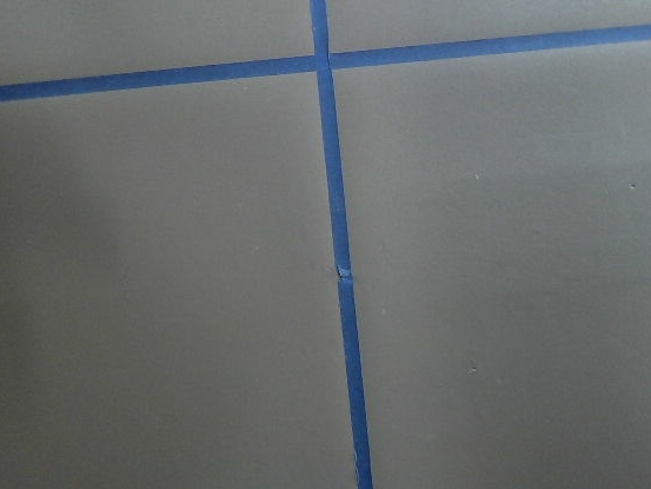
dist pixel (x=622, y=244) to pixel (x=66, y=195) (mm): 351
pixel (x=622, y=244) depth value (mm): 343
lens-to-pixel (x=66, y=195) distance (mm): 346
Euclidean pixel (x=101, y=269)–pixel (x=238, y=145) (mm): 115
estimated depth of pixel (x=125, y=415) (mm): 351
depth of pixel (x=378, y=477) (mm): 350
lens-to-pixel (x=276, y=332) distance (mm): 348
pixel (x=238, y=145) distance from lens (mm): 344
